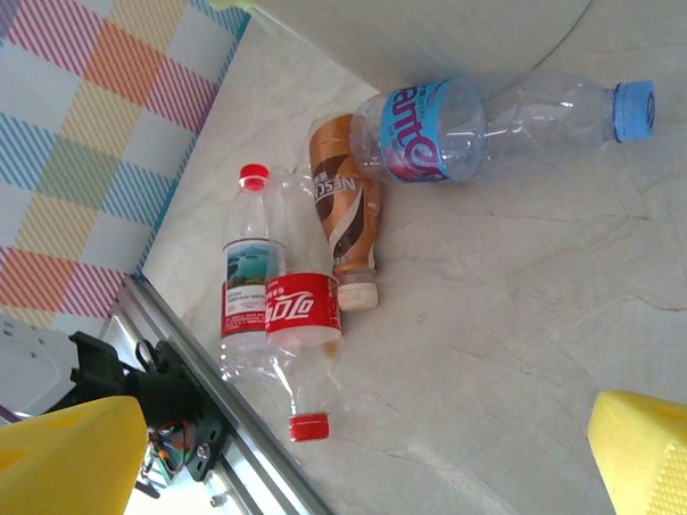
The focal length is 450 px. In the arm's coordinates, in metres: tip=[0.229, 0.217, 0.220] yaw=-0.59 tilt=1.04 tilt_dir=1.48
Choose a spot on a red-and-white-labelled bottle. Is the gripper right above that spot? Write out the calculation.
Red-and-white-labelled bottle: pixel (301, 307)
Going straight down, the gripper lands at: (607, 428)
Offset right in the picture ~ -0.190 m
Offset up in the picture ~ 0.091 m
Picture right, in the arm's axes = (cos(yaw), sin(yaw)) = (cos(-0.59), sin(-0.59)) = (0.831, -0.556)
Picture up, in the arm's axes = (-sin(yaw), cos(yaw)) = (0.556, 0.831)
Move = offset right * picture right + offset up * picture up = -0.190 * (0.831, -0.556) + 0.091 * (0.556, 0.831) = (-0.107, 0.181) m
Target = tip + move = (0.229, 0.217) + (-0.107, 0.181) = (0.122, 0.398) m
Distance to move = sqrt((-0.107)**2 + 0.181**2) = 0.210 m
Lined up (within 0.02 m)? 0.210 >= 0.02, so no
